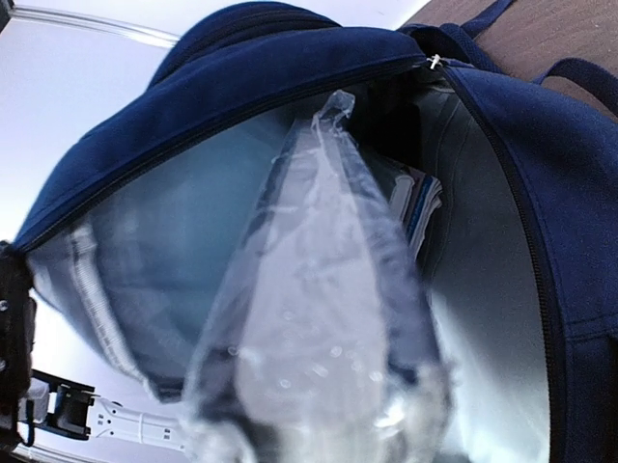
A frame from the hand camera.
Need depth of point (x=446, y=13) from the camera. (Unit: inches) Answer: 15.2 in
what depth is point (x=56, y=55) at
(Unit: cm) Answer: 55.0 cm
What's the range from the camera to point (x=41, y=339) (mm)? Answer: 490 mm
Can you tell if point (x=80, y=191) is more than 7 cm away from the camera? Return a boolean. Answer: true
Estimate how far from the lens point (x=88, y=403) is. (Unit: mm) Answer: 360 mm
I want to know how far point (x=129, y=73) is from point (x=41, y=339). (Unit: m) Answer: 0.630 m
